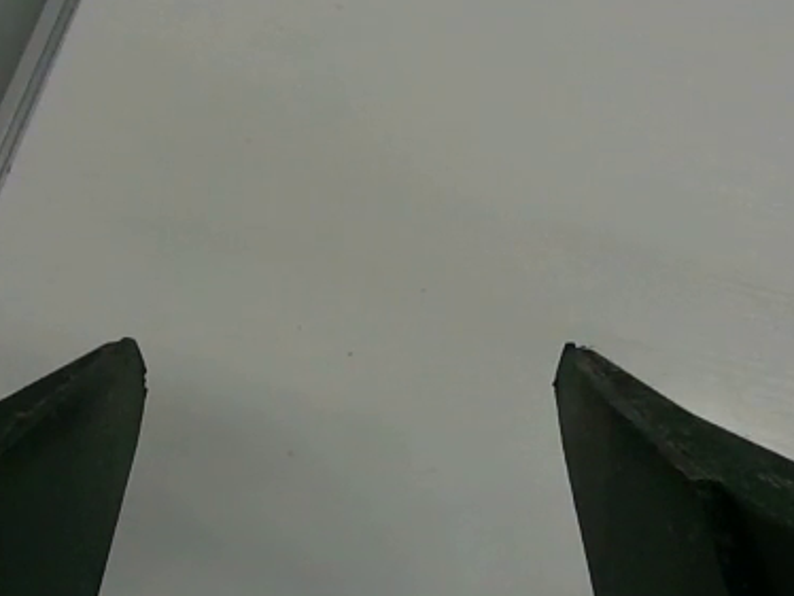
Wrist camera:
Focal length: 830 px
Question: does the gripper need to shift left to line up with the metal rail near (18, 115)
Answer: yes

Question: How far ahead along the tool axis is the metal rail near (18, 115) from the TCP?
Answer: 24.9 cm from the fingertips.

